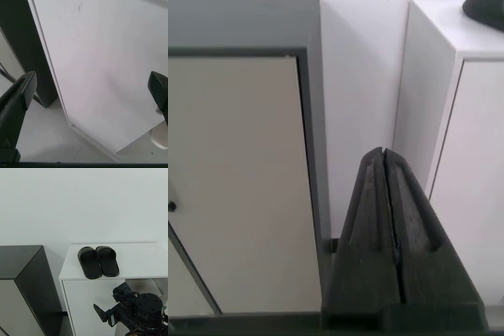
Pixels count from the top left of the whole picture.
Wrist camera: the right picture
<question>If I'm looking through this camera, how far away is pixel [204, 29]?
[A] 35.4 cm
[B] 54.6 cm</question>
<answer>A</answer>
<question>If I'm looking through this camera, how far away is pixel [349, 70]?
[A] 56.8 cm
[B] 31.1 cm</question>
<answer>A</answer>
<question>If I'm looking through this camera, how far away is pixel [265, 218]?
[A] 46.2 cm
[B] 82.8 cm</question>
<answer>A</answer>
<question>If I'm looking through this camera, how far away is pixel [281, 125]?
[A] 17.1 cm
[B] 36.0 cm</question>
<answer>B</answer>
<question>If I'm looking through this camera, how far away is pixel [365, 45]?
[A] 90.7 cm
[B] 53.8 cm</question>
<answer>B</answer>
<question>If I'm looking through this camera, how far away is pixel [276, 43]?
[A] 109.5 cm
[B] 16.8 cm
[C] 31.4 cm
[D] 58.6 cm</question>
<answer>C</answer>
